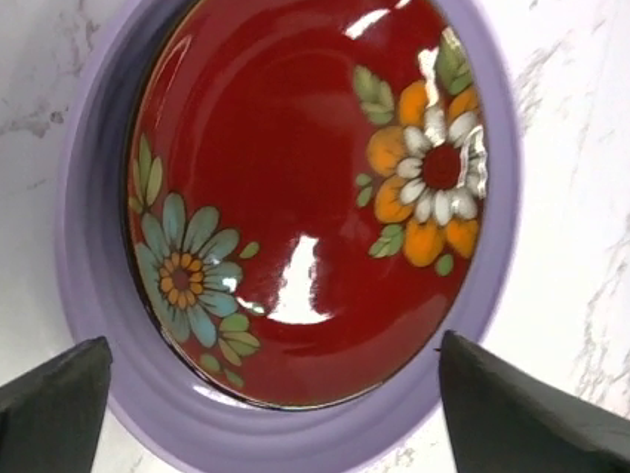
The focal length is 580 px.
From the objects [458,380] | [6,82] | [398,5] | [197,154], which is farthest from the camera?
[398,5]

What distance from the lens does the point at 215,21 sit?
175mm

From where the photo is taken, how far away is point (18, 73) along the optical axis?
0.161 meters

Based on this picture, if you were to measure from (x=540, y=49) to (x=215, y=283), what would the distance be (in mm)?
213

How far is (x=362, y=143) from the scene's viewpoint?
0.735 ft

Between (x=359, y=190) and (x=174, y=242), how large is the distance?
0.260 ft

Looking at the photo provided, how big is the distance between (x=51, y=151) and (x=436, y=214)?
152 mm

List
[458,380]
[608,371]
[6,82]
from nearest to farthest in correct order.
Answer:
1. [458,380]
2. [6,82]
3. [608,371]

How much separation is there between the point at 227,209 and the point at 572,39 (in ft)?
0.744

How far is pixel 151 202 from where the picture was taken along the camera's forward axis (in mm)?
169

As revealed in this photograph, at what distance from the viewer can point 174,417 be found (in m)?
0.186

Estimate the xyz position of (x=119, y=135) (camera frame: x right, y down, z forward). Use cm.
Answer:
(-5.7, -2.9, 16.9)

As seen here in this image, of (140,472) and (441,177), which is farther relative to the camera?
(441,177)

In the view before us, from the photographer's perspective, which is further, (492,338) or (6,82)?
(492,338)

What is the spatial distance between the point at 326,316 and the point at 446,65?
0.355ft

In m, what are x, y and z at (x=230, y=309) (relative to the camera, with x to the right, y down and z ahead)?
(-0.029, 0.025, 0.195)

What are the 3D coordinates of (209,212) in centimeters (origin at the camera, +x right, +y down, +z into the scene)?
(-3.4, -0.8, 18.8)

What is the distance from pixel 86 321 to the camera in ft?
0.552

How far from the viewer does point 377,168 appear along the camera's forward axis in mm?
229

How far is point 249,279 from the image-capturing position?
0.656 feet

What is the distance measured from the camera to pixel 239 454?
0.199m

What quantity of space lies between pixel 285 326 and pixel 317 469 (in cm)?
5.7

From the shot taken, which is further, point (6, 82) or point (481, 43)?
point (481, 43)
